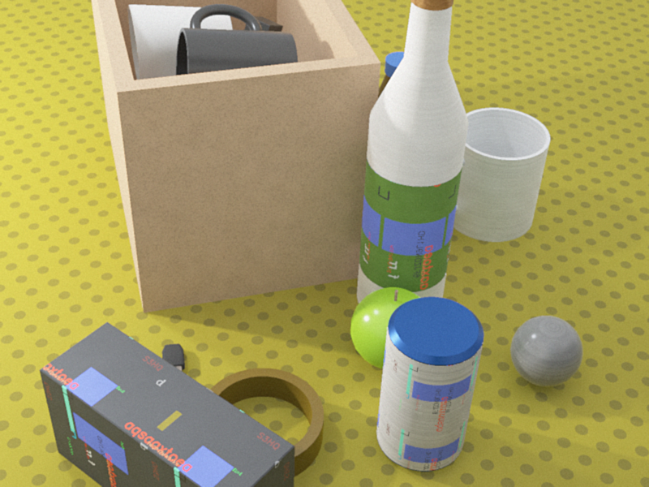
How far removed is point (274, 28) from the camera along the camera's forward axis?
95.3cm

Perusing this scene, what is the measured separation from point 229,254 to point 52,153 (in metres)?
0.301

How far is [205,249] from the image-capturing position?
0.812 meters

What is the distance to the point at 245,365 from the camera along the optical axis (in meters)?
0.794

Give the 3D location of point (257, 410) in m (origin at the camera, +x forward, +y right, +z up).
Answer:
(0.758, -0.052, -0.131)

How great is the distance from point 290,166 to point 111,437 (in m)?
0.262

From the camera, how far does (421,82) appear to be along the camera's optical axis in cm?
70.3

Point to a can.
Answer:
(428, 382)

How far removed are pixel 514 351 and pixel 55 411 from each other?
0.354 meters

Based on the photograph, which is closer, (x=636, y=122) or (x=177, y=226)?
(x=177, y=226)

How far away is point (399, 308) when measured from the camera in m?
0.677

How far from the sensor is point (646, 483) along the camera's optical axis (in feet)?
2.351

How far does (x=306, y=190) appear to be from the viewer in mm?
801

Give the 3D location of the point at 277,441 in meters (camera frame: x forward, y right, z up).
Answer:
(0.621, -0.030, -0.127)

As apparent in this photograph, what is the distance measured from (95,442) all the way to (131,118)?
0.234 meters

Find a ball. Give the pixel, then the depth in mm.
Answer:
(546, 351), 751 mm

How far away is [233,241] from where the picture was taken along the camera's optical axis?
0.814 metres

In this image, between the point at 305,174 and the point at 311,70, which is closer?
the point at 311,70

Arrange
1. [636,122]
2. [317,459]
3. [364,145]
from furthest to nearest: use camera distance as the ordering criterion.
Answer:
[636,122]
[364,145]
[317,459]
